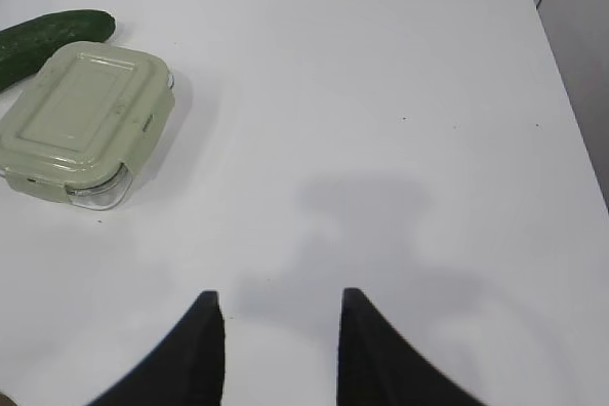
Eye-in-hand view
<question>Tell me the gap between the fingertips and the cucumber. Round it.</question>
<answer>44 centimetres, roughly.</answer>
